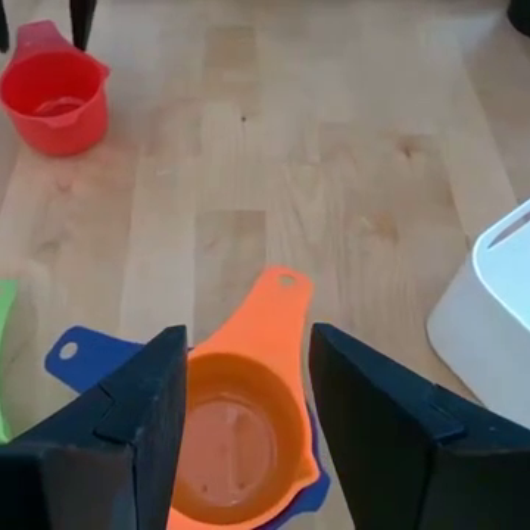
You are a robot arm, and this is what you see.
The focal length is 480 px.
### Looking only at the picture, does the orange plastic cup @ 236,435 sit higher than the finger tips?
No

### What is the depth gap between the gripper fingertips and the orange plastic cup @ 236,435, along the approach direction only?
110 mm

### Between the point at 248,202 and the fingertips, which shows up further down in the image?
The fingertips

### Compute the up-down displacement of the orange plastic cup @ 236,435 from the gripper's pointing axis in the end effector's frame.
Down by 113 mm

